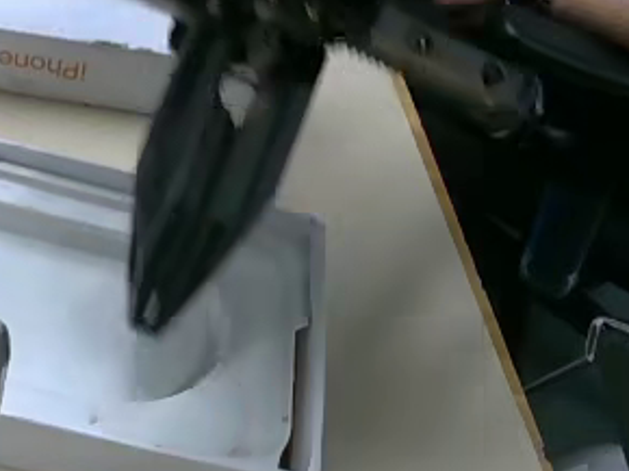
Q1. Where along the depth axis is the spot at [48, 85], counting from the camera? Say it as you would aloud.
A1. Three hundred two millimetres

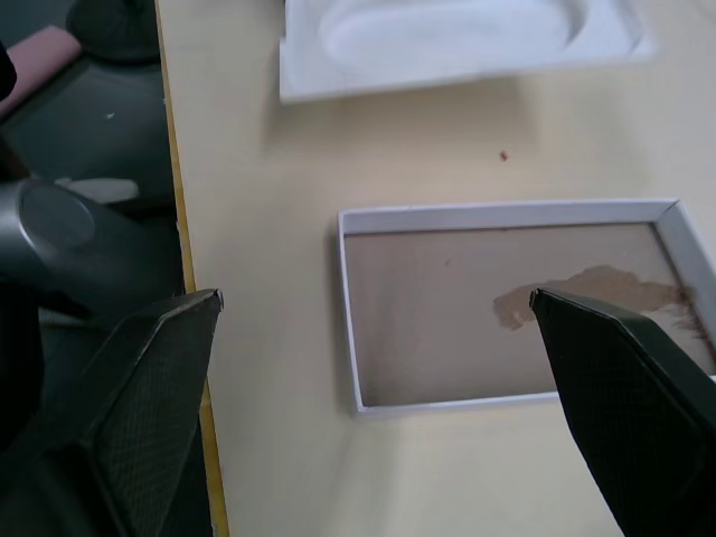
Q2. Where along the depth axis is the spot at [56, 270], counting from the camera? Say it as you would aloud.
A2. Three hundred sixty-four millimetres

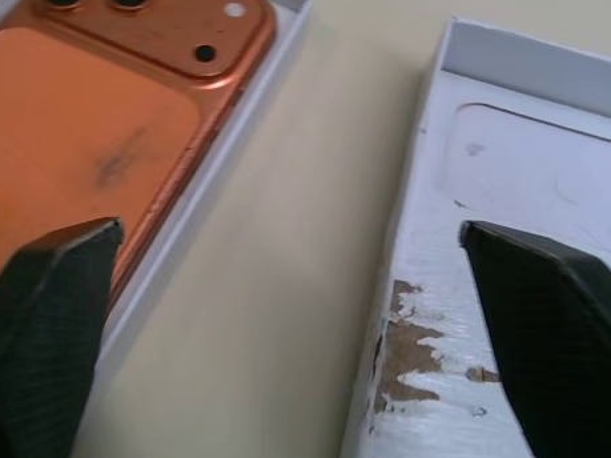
Q3. Where along the depth axis is the spot at [196, 15], counting from the camera? Say it as you would aloud.
A3. One hundred seventy-eight millimetres

